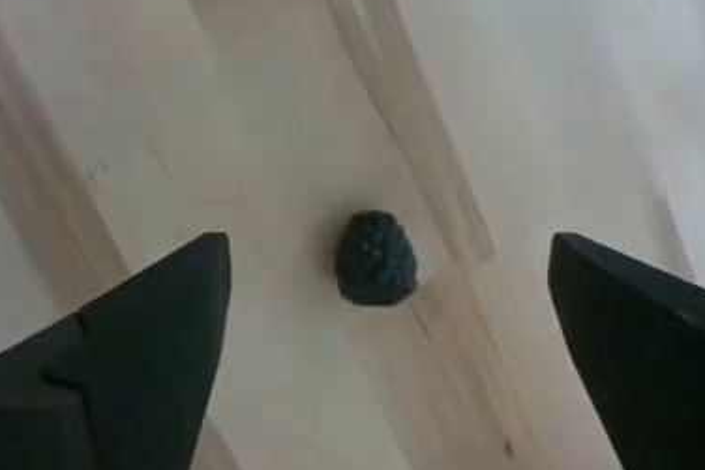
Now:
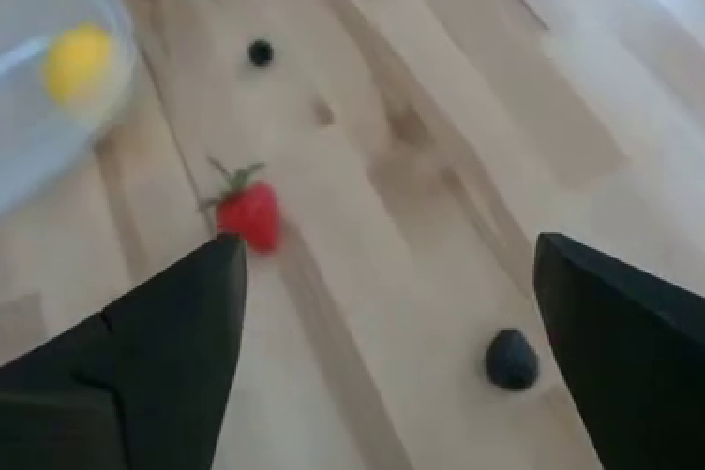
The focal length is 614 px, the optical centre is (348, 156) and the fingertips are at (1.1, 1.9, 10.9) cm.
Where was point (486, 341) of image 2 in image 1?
[339, 224]
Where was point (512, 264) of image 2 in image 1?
[389, 101]
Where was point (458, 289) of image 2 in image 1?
[302, 138]
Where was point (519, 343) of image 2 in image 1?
[392, 237]
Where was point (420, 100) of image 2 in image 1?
out of view
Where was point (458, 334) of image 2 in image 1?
[298, 211]
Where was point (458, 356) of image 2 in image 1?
[294, 249]
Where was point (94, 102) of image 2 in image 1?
out of view
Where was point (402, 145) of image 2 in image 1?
out of view
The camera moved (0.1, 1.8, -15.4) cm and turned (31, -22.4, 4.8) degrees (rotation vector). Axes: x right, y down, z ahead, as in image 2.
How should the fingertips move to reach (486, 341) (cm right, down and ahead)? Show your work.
Same point in image 1: (339, 224)
Lens distortion: small
Corrected for the turn = (339, 224) rotated by (-31, 22.4, -4.8) degrees = (656, 644)
Disparity in y = 644 - 341 = 303 px
Pixels from centre = 644 - 156 = 488 px
Depth = (focal length * move down - pixels from centre * move ahead) / disparity = (614 * 1.8 - 488 * (-15.4)) / 303 = (1105.2 - (-7515.2)) / 303 = 8620.4 / 303 = 28.5 cm
Right of the camera = (x - centre x) * depth / focal length = (486 - 348) * 28.5 / 614 = 6.4 cm
Down from the camera = (y - centre y) * depth / focal length = (341 - 156) * 28.5 / 614 = 8.6 cm
Offset = (right, down, depth) - fingertips = (6.4, 8.6, 28.5) - (1.1, 1.9, 10.9) = (5.3, 6.7, 17.6) cm
Would the fingertips close on that exact spot? no
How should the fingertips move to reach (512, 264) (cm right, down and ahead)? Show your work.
Same point in image 1: (389, 101)
Lens distortion: small
Corrected for the turn = (389, 101) rotated by (-31, 22.4, -4.8) degrees = (688, 457)
Disparity in y = 457 - 264 = 193 px
Pixels from centre = 457 - 156 = 301 px
Depth = (focal length * move down - pixels from centre * move ahead) / disparity = (614 * 1.8 - 301 * (-15.4)) / 193 = (1105.2 - (-4635.4)) / 193 = 5740.6 / 193 = 29.7 cm
Right of the camera = (x - centre x) * depth / focal length = (512 - 348) * 29.7 / 614 = 7.9 cm
Down from the camera = (y - centre y) * depth / focal length = (264 - 156) * 29.7 / 614 = 5.2 cm
Offset = (right, down, depth) - fingertips = (7.9, 5.2, 29.7) - (1.1, 1.9, 10.9) = (6.8, 3.3, 18.8) cm
Would the fingertips close on that exact spot? no
